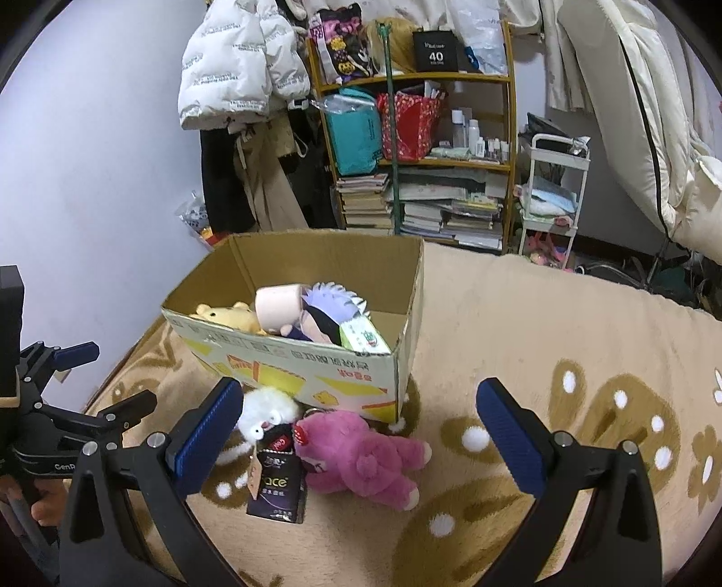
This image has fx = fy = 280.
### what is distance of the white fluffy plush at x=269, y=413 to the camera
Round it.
23 centimeters

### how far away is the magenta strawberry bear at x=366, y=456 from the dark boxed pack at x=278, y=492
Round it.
9 centimeters

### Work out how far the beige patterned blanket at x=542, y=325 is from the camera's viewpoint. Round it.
30 centimeters

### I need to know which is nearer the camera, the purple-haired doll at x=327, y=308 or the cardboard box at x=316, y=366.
the cardboard box

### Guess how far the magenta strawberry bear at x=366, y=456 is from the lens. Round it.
18 centimeters

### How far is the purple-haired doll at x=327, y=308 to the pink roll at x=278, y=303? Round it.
5 centimeters

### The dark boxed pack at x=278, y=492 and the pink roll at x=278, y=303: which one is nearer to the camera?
the dark boxed pack

